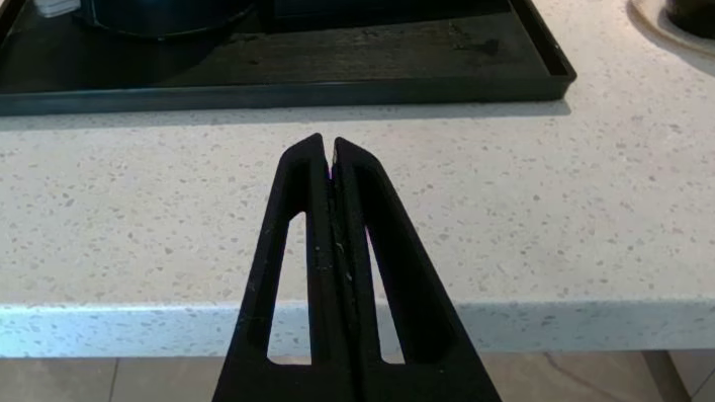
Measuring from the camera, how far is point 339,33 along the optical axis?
438mm

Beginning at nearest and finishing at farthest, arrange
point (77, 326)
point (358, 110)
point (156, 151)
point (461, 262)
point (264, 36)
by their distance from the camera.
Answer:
point (77, 326) → point (461, 262) → point (156, 151) → point (358, 110) → point (264, 36)

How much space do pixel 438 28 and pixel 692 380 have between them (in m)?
0.94

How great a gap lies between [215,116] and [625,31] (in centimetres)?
27.9

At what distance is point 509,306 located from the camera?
295 millimetres

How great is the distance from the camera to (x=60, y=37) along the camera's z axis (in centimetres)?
41.8

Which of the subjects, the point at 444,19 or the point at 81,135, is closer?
the point at 81,135

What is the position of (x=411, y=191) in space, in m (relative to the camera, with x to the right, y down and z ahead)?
(0.025, -0.005, 0.339)

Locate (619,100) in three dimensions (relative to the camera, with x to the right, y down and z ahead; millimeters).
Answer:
(150, -58, 404)

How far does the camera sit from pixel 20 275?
0.28 meters

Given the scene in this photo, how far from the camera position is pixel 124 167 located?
34.1 centimetres

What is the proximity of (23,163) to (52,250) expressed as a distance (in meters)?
0.07

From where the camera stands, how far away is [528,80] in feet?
1.26

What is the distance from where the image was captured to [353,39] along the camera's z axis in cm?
43.3

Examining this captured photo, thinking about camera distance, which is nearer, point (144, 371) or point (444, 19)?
point (444, 19)

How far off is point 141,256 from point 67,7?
21.3 cm

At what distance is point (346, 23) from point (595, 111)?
0.546ft

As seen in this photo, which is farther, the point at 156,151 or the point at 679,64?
the point at 679,64

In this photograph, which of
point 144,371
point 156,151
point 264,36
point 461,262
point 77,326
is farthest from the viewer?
point 144,371

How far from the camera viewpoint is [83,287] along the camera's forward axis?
284 mm

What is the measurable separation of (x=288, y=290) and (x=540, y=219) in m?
0.13

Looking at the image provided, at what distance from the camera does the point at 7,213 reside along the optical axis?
12.26 inches

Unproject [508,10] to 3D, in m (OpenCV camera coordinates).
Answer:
(0.100, -0.129, 0.462)
